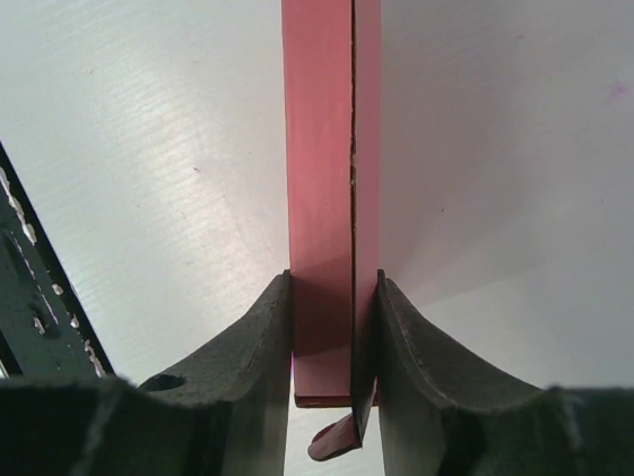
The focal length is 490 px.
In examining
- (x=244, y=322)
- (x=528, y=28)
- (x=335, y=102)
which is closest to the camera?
(x=244, y=322)

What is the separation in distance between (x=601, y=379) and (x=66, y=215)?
0.837 ft

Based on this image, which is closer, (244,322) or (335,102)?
(244,322)

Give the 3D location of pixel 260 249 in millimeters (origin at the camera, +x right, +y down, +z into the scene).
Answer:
(-25, 5, 223)

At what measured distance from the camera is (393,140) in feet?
0.676

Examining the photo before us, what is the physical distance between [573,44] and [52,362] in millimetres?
278

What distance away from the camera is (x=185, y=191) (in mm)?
224

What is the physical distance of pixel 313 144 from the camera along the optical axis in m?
0.132

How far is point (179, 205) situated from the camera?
22.5 cm

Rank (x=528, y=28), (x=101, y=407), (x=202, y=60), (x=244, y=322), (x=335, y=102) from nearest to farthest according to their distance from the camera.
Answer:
(x=101, y=407), (x=244, y=322), (x=335, y=102), (x=528, y=28), (x=202, y=60)

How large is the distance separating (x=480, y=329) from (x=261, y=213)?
110mm

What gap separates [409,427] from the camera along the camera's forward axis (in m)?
0.073

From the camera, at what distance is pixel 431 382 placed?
7.3 cm

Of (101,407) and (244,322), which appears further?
(244,322)

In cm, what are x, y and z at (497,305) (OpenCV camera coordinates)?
(7.9, 3.0, 21.0)

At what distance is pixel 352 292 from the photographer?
0.134 metres

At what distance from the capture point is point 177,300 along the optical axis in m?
0.233

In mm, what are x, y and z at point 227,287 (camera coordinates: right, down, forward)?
(-41, 23, 228)

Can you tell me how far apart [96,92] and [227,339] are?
0.175 meters

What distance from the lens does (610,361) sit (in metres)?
0.206

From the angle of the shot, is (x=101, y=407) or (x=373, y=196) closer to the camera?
(x=101, y=407)

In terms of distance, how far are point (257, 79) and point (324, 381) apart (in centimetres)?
13.4

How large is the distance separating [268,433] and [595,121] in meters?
0.183
